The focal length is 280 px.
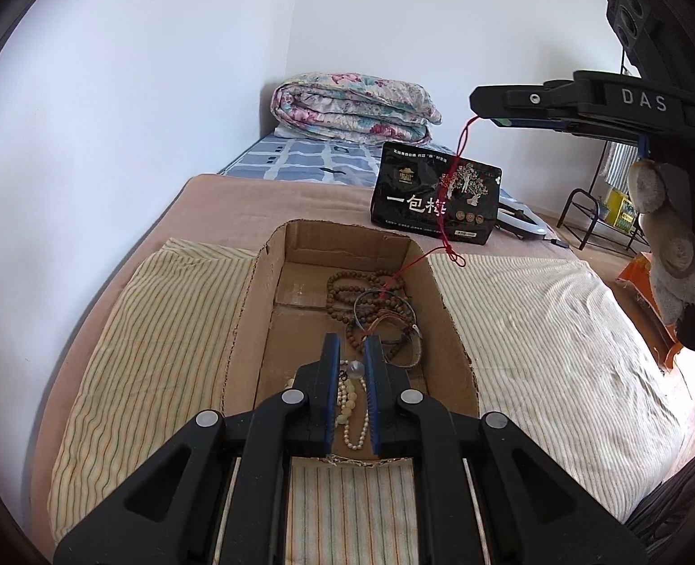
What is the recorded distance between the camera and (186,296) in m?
0.279

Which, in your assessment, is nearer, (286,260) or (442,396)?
(442,396)

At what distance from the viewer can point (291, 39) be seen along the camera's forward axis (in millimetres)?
1087

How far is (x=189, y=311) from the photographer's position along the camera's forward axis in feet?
0.865

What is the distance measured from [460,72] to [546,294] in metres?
1.593

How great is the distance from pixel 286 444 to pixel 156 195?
50.4 cm

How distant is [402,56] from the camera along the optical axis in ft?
3.874

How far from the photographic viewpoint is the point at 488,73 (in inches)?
47.55

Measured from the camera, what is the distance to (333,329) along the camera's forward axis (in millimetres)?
280

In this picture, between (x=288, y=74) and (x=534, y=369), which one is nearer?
(x=534, y=369)

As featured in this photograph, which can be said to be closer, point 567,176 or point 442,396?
point 442,396

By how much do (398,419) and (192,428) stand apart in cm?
6.0

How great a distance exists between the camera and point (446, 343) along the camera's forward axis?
23.1 cm

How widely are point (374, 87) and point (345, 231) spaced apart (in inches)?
37.63

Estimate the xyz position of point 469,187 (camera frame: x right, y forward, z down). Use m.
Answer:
(0.223, 0.450, -0.171)

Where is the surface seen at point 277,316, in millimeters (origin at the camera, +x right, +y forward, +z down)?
(-73, 283, 35)

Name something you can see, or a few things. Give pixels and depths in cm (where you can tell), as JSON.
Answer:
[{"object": "open cardboard box", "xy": [450, 332], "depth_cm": 23.0}, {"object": "small clear bead", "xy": [356, 369]}]

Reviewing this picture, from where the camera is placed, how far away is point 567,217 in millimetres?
1791
